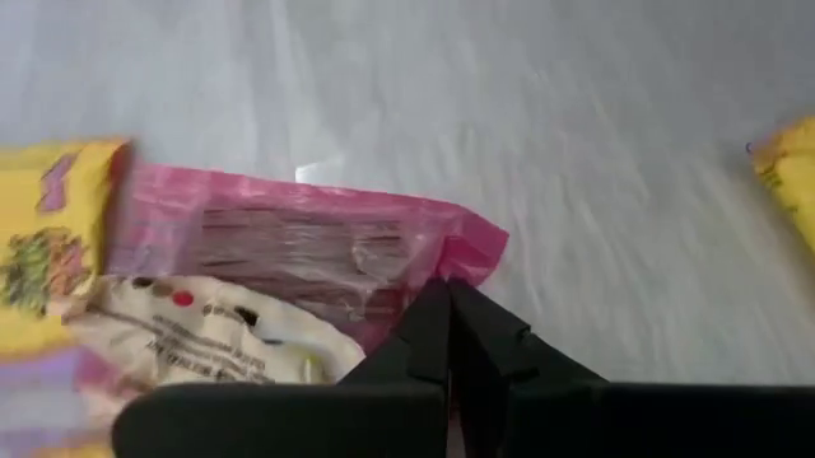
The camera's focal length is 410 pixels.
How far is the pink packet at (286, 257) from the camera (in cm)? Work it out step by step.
Real size ≈ 9.2 cm
Edges: (117, 231), (430, 279)
Size in pixels = sqrt((430 - 117)^2 + (279 - 231)^2) = 317 px
Distance = focal length * real size / size in pixels = 410 * 9.2 / 317 = 11.9 cm
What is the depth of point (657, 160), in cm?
12.7
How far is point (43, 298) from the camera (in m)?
0.109
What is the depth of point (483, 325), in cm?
7.8
